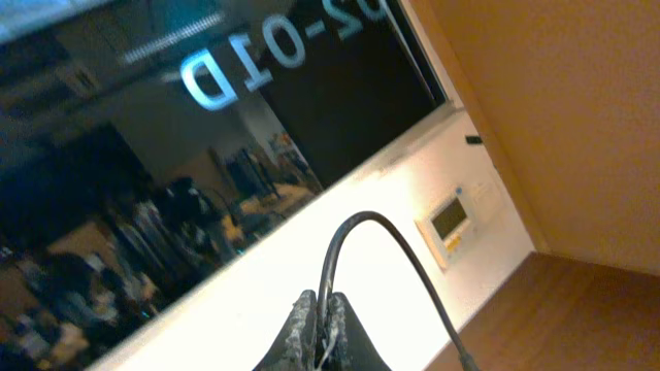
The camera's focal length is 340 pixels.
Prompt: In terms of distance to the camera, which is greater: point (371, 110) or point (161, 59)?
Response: point (371, 110)

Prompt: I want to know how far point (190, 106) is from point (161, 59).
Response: 8.0 cm

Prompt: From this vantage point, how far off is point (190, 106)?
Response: 52.3 cm

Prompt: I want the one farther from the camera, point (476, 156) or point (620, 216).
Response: point (476, 156)

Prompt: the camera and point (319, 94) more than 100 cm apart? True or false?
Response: false

